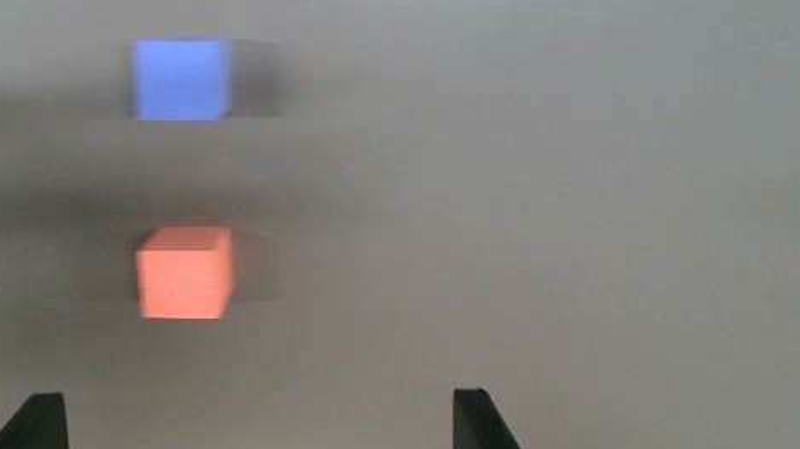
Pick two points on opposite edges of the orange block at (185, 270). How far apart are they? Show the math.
Actual size ≈ 7.8 cm
Edges: (185, 227), (185, 319)
Size in pixels = 319 - 227 = 92 px
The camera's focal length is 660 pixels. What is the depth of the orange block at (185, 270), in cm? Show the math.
Depth = focal length * actual size / size in pixels = 660 * 7.8 / 92 = 56.0 cm
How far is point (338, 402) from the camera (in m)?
0.62
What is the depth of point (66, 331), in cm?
62.0
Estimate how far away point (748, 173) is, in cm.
53.6
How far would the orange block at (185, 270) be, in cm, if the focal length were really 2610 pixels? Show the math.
Depth = focal length * actual size / size in pixels = 2610 * 7.8 / 92 = 221.3 cm
